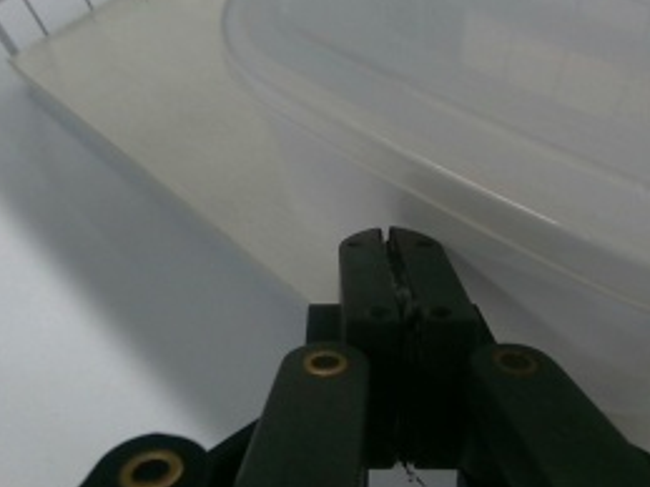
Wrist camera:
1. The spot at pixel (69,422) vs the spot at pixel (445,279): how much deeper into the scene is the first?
2.7 inches.
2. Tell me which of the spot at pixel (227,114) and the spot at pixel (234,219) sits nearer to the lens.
The spot at pixel (234,219).
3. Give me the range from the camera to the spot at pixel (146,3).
9.8 inches.
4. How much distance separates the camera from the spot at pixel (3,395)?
6.4 inches.
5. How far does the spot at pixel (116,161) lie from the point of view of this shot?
8.4 inches.
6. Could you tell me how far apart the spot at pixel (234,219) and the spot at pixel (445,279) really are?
3.7 inches.
